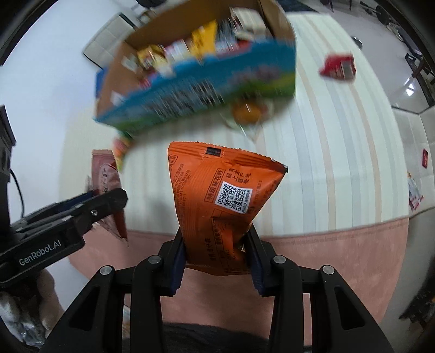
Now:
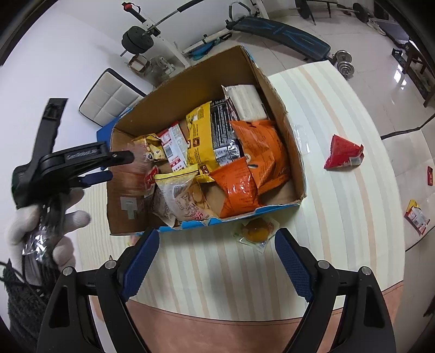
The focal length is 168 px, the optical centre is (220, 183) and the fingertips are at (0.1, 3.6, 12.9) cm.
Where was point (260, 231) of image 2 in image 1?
[253, 111]
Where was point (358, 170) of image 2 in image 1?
[352, 86]
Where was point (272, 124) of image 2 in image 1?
[269, 31]
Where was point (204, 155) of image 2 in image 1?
[205, 50]
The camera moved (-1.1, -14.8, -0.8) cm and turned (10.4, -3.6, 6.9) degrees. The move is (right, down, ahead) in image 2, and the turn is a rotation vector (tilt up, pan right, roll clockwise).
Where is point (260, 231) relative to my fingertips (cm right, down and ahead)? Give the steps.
Same point in image 1: (253, 111)
Lens distortion: too large to triangulate
Depth by eye ≈ 27.0 cm
Right of the camera ≈ 6.8 cm
Down from the camera ≈ 8.3 cm
From the fingertips = (right, down, depth) - fingertips = (6.8, 8.3, 27.0) - (0.1, 3.6, 12.9) = (6.7, 4.7, 14.1) cm
Is that point where the fingertips would close? no
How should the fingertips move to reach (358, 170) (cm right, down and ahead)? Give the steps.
Same point in image 1: (352, 86)
Lens distortion: too large to triangulate
Depth by eye ≈ 20.7 cm
Right of the camera ≈ 22.8 cm
Down from the camera ≈ -2.0 cm
From the fingertips = (right, down, depth) - fingertips = (22.8, -2.0, 20.7) - (0.1, 3.6, 12.9) = (22.7, -5.6, 7.8) cm
Is that point where the fingertips would close? no
